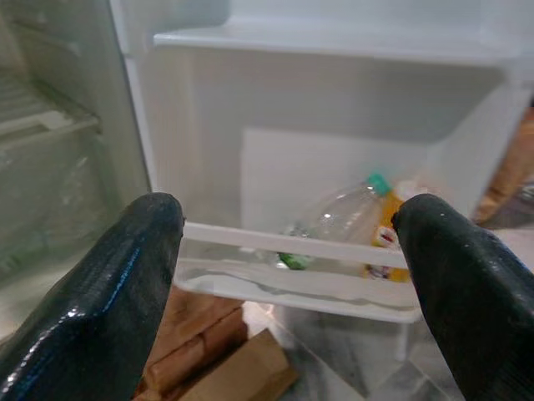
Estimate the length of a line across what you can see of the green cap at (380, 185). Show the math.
Real span ≈ 2.9 cm
Edge pixels: (370, 175), (387, 192)
Span in the image = √((387 − 370)² + (192 − 175)²) = 24 px
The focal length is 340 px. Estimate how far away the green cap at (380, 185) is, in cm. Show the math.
Distance = focal length × real span / span in the image = 340 × 2.9 / 24 = 41.1 cm
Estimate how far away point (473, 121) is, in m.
0.305
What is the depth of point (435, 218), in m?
0.084
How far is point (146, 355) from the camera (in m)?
0.075
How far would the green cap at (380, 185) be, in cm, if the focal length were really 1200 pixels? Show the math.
Distance = focal length × real span / span in the image = 1200 × 2.9 / 24 = 145.0 cm
